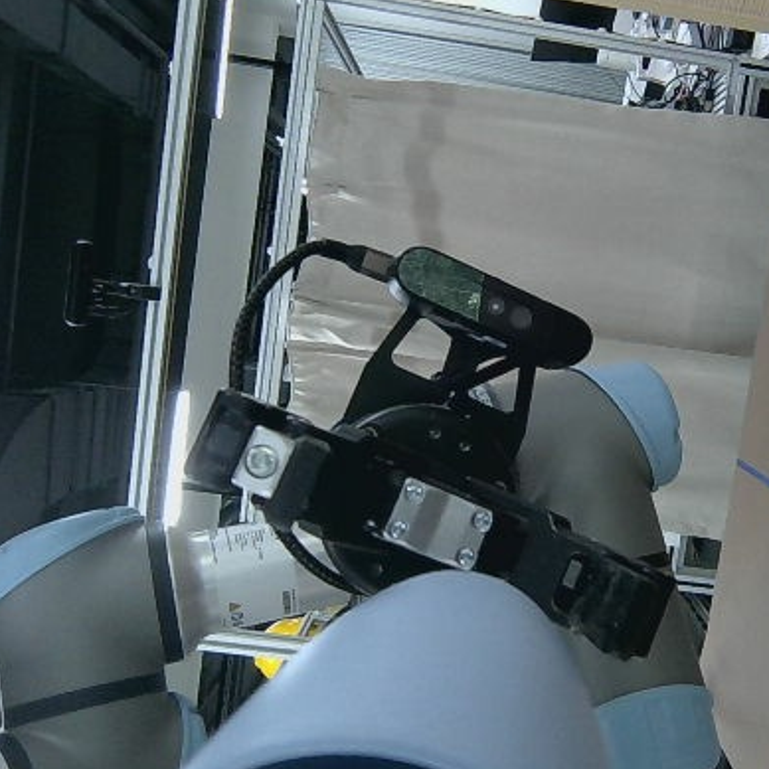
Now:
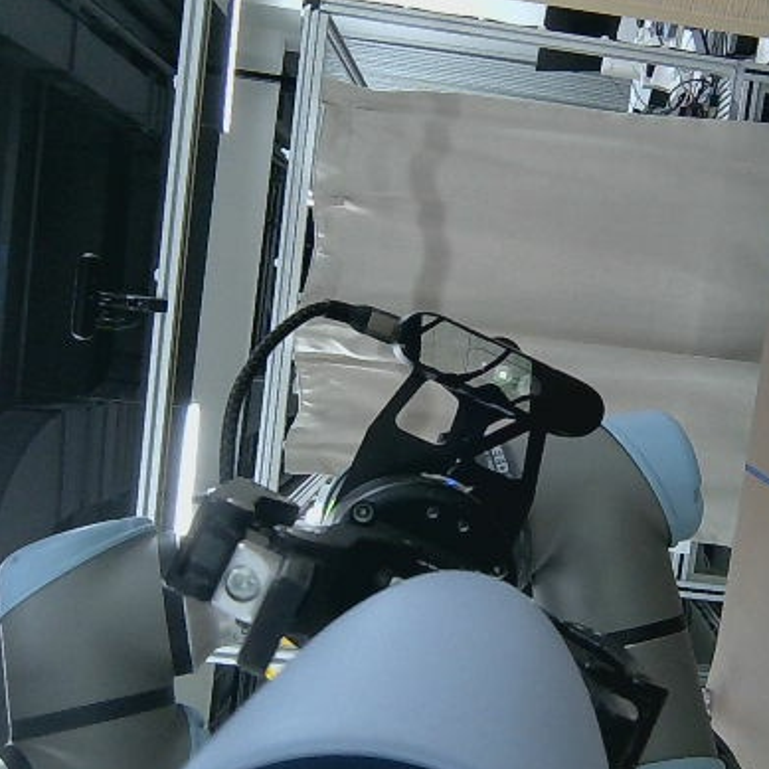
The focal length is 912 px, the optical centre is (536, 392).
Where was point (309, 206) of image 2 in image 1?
[303, 194]
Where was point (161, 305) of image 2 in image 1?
[154, 293]
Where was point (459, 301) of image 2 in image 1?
hidden
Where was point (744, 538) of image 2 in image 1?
[734, 532]
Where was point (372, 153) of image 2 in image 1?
[367, 142]
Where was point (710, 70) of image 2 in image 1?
[706, 64]
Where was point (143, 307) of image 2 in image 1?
[136, 295]
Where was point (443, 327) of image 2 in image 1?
moved
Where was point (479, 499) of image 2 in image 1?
moved
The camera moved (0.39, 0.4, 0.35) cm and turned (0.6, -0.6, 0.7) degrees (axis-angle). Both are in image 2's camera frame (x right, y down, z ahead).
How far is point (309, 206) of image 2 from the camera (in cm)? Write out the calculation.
In image 1: (303, 194)
Lens distortion: small
Corrected for the turn = (303, 194) rotated by (-0.6, 0.6, -0.7) degrees = (311, 207)
Disparity in x = 311 − 309 = 2 px, too small to triangulate
Depth by eye ≈ 202.6 cm
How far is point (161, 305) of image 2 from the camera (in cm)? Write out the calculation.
In image 1: (154, 293)
Lens distortion: small
Corrected for the turn = (154, 293) rotated by (-0.6, 0.6, -0.7) degrees = (164, 308)
Disparity in x = 164 − 161 = 3 px, too small to triangulate
Depth by eye ≈ 138.9 cm
